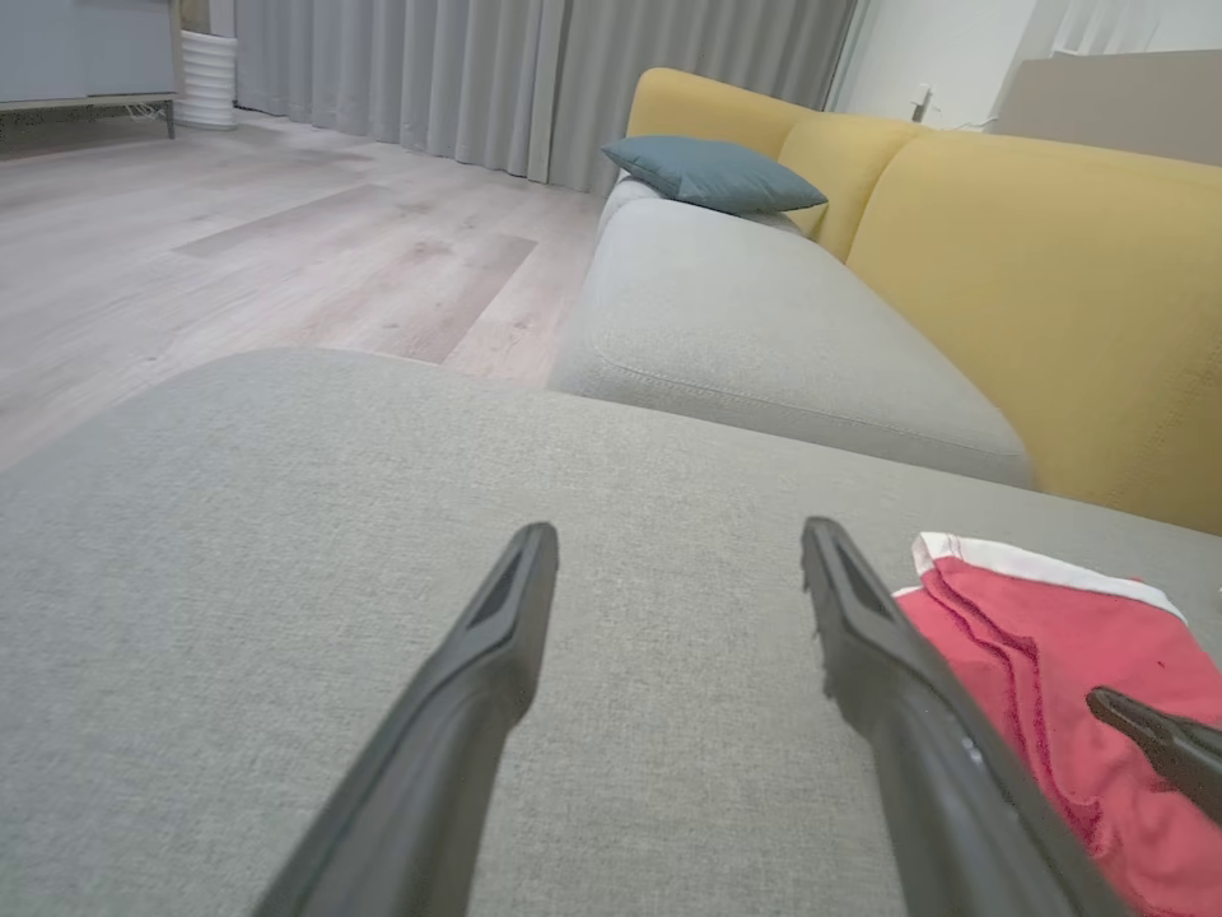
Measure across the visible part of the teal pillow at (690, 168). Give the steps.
True span ≈ 66.5 cm
Endpoints: (602, 148), (827, 200)
Apparent span = sqrt((827 - 602)^2 + (200 - 148)^2) = 231 px
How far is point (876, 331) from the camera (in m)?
0.881
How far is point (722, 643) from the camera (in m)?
0.269
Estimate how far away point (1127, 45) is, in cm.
151.8
